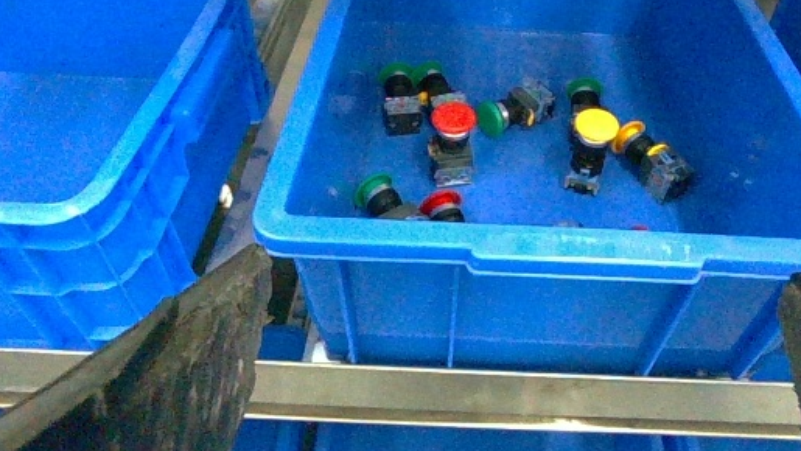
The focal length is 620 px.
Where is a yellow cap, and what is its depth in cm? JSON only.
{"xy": [596, 123], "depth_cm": 56.3}
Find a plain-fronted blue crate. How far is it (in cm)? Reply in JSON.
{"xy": [426, 297], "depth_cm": 38.6}
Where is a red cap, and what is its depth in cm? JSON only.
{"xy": [454, 118], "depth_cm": 55.6}
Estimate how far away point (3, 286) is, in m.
0.367
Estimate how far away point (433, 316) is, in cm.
40.3
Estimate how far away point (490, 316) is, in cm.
40.1
